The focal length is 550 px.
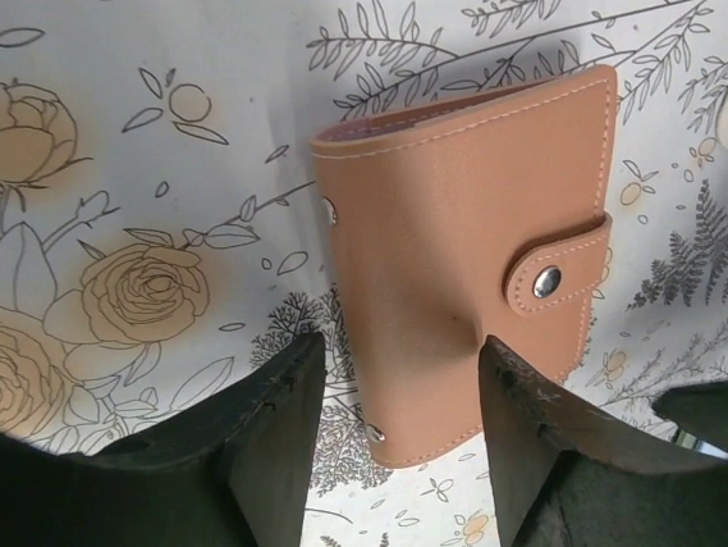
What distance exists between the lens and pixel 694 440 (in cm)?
27.7

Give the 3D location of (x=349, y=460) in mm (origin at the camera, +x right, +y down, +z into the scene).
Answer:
(-4, 62, 183)

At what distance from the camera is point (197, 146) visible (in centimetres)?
11.5

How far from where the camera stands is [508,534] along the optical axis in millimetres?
101

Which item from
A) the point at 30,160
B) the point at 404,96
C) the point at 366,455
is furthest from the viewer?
the point at 366,455

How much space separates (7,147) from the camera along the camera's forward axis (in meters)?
0.103

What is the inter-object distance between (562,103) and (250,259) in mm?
81

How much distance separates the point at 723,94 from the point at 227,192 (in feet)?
0.516

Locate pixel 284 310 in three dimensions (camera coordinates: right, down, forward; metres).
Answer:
(-0.020, 0.010, 0.143)

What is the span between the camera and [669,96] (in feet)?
0.521

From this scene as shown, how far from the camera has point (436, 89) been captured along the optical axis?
12.9cm

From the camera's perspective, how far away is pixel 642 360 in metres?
0.228

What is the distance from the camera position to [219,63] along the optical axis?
0.357 ft

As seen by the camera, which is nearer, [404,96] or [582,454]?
[582,454]

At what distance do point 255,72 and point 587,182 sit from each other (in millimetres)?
88

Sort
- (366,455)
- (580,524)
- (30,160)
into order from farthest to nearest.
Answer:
(366,455), (30,160), (580,524)

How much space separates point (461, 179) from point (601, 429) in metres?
0.062

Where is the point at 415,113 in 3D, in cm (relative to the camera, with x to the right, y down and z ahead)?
(1.2, -3.6, 12.3)

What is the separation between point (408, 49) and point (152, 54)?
53 millimetres

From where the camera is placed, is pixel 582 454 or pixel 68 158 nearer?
pixel 582 454

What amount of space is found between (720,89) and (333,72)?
0.427ft

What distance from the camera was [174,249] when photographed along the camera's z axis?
12.4 cm
